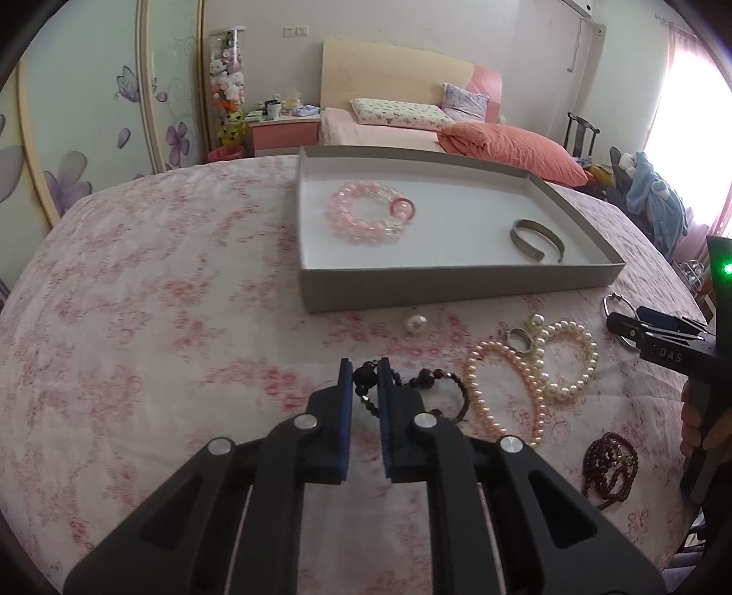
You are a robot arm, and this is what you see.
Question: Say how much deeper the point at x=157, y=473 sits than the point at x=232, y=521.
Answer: 43 mm.

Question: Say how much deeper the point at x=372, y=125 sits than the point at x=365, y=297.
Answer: 1310 mm.

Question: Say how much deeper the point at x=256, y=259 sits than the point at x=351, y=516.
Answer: 98 mm.

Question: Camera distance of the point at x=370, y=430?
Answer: 124 mm.

